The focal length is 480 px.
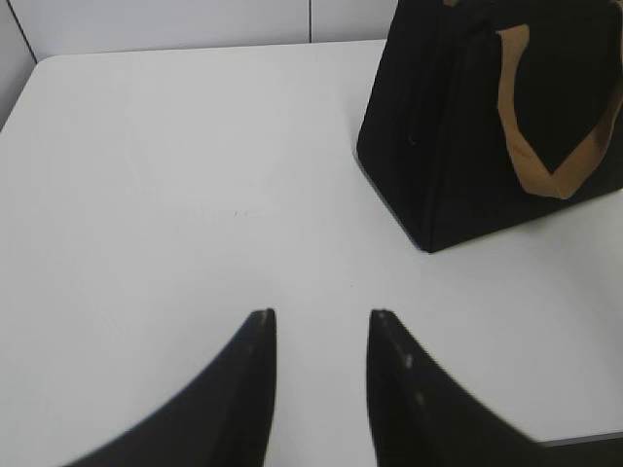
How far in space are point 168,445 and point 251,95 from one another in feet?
1.91

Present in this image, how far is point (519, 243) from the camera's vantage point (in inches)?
18.08

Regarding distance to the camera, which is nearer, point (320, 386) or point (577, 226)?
point (320, 386)

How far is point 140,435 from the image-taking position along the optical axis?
68 millimetres

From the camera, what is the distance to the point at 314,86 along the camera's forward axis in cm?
63.1

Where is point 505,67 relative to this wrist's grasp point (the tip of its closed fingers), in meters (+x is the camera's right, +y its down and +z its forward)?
(0.133, -0.140, 0.217)

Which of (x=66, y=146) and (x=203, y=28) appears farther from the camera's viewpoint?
(x=203, y=28)

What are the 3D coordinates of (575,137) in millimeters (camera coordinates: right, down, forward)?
(221, -67, 405)

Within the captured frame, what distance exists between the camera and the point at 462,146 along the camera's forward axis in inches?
14.67

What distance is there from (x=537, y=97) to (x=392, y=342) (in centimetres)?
32.8

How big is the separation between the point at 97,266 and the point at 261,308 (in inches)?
6.10

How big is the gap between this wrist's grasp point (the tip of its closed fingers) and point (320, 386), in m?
0.26

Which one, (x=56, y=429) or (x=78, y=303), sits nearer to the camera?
(x=56, y=429)

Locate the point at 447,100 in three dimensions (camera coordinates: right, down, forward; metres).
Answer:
(0.098, -0.084, 0.347)

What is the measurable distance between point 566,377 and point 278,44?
563 millimetres

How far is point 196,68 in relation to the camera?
65.2cm

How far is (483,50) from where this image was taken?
0.32 metres

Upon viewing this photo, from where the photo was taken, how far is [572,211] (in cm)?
48.9

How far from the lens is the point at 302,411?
349 mm

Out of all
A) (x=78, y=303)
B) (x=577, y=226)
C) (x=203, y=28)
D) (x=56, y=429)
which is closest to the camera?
(x=56, y=429)

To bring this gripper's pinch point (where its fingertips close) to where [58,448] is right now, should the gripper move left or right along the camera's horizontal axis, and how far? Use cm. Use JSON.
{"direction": "left", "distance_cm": 17.5}

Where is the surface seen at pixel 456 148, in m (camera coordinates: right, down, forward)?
(0.112, -0.054, 0.372)

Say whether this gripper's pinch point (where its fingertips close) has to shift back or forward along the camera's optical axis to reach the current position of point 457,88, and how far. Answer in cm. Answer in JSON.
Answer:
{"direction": "forward", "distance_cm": 21.7}

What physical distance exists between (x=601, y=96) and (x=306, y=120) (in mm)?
309

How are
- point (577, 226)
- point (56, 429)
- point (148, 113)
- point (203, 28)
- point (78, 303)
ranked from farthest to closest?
point (203, 28)
point (148, 113)
point (577, 226)
point (78, 303)
point (56, 429)

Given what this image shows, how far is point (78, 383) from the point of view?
359mm

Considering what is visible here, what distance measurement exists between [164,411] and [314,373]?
0.31 meters
